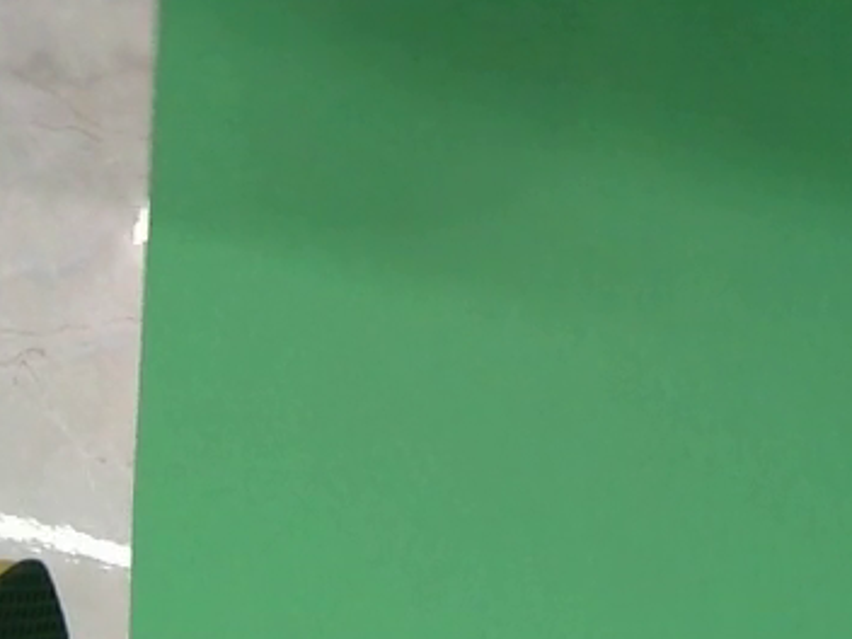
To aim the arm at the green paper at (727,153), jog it 0.03m right and 0.03m up.
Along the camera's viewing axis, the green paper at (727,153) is 0.12m out.
